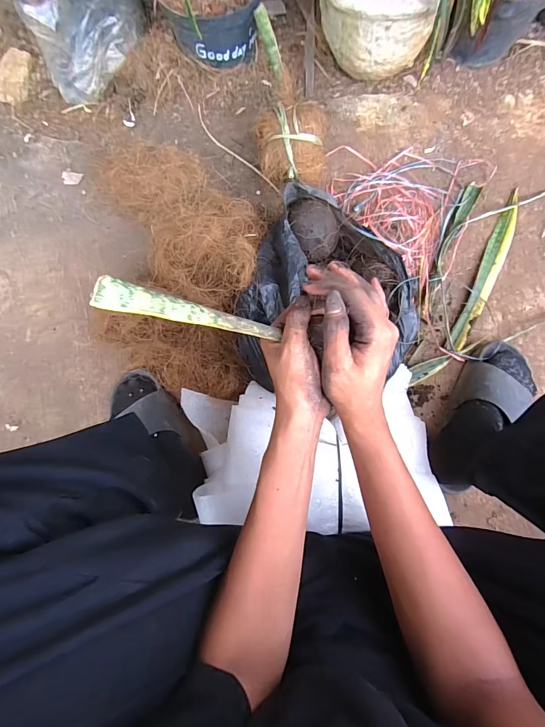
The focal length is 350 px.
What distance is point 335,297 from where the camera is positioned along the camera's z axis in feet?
0.916

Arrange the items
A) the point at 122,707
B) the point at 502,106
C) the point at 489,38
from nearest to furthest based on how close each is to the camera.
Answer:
the point at 122,707, the point at 489,38, the point at 502,106

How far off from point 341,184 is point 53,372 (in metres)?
0.602

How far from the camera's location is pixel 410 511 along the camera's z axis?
298 millimetres

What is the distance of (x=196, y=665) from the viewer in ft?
0.916

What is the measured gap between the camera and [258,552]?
293mm

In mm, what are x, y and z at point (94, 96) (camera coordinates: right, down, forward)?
(-329, -493, 643)

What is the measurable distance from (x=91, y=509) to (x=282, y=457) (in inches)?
6.66

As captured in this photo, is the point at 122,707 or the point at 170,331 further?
the point at 170,331

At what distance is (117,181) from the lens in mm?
606

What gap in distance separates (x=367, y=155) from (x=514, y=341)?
16.28 inches

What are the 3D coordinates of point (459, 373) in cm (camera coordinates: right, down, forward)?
(31.5, 1.7, 59.5)

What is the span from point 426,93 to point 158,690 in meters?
0.892

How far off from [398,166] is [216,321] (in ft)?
1.775

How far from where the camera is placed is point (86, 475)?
1.110ft

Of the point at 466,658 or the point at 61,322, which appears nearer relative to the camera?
the point at 466,658

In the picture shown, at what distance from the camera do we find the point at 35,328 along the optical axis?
0.631 m

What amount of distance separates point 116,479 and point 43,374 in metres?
0.355

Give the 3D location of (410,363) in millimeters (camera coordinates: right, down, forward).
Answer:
(233, 0, 598)

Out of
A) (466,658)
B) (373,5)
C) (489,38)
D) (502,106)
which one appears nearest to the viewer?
(466,658)

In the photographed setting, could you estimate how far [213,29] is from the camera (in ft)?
1.790

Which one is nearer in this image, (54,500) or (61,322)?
(54,500)

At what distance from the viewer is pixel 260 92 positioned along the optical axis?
2.088ft
